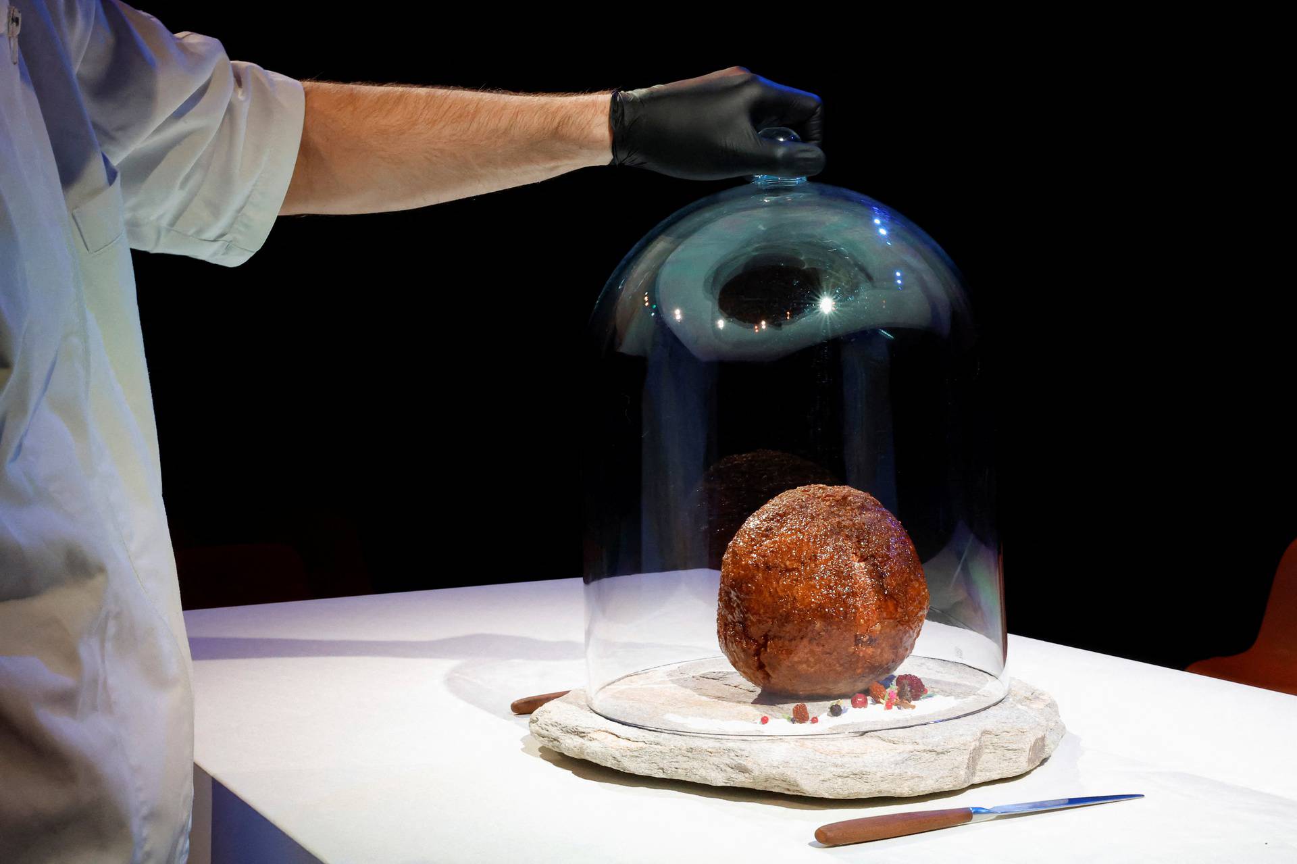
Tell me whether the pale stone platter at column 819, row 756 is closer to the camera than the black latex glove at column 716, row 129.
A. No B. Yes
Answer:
B
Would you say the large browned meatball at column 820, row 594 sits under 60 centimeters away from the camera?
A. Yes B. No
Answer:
B
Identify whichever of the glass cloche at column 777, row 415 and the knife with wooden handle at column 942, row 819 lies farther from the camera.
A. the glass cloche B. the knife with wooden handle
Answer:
A
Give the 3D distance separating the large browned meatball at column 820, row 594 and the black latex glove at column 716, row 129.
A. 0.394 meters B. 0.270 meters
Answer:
A
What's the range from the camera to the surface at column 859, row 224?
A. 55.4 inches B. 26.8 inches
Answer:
A
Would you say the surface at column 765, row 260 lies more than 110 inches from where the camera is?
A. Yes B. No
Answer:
B
